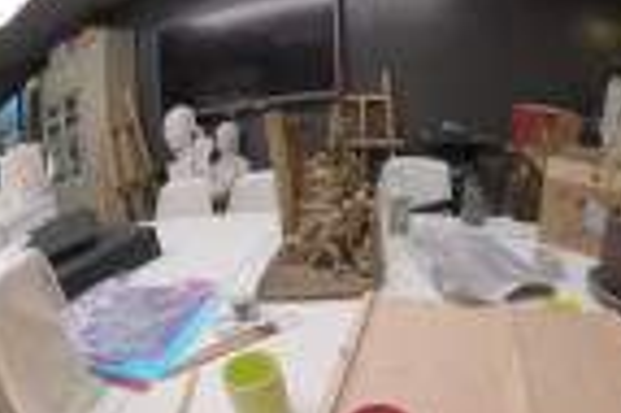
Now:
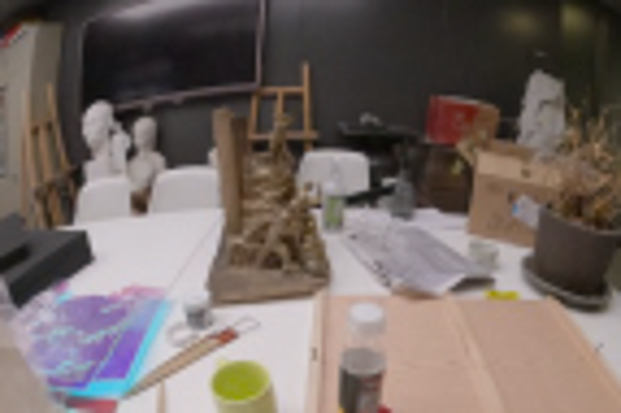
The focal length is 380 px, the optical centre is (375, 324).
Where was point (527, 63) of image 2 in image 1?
[605, 69]
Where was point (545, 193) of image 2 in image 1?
[612, 198]
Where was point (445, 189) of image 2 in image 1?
[526, 198]
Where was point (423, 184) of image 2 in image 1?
[506, 193]
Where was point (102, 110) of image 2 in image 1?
[182, 115]
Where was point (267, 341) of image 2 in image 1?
[303, 337]
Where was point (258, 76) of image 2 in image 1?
[338, 83]
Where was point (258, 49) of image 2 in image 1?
[336, 58]
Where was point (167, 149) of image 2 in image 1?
[250, 154]
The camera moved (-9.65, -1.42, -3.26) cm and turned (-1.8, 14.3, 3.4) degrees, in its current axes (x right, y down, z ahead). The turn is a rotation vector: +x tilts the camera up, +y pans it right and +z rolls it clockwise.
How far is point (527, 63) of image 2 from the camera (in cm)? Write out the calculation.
Same point in image 1: (605, 69)
Lens distortion: too large to triangulate
Depth by eye ≈ 228.0 cm
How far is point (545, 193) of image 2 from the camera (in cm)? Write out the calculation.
Same point in image 1: (612, 198)
Lens distortion: too large to triangulate
Depth by eye ≈ 104.2 cm
